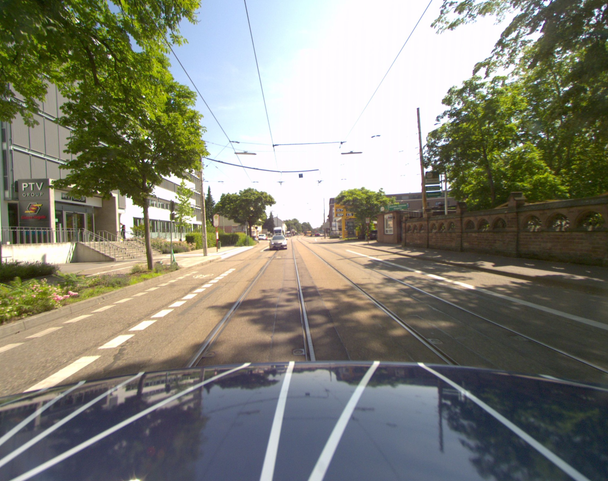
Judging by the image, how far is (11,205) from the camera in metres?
15.6

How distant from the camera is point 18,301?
4968mm

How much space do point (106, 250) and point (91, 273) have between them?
6.71 meters

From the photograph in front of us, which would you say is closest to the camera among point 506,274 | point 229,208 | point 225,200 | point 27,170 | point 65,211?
point 506,274

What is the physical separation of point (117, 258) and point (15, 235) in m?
5.79

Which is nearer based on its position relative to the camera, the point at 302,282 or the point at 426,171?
the point at 302,282

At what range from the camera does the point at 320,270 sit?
1102 cm

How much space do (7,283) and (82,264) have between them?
6.73 meters

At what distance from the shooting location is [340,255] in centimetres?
1809

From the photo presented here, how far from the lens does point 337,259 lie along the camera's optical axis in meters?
15.6

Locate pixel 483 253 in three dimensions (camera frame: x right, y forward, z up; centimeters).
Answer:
(901, 1313, -63)

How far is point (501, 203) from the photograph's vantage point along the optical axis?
1512 cm

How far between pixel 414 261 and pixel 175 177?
12.8 meters

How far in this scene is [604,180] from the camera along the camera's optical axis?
2547 cm

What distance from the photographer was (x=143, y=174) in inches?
363

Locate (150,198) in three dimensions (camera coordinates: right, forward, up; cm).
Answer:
(-770, 1208, 211)

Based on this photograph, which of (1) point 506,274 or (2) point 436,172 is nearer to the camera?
(1) point 506,274

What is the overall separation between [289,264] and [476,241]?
390 inches

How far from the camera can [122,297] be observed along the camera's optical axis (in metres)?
7.46

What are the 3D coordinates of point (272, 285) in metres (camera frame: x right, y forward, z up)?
(-1.04, 8.14, -1.47)

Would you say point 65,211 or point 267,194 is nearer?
point 65,211

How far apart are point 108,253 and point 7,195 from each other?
6.76 m

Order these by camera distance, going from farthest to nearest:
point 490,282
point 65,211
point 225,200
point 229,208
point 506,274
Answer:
1. point 225,200
2. point 229,208
3. point 65,211
4. point 506,274
5. point 490,282
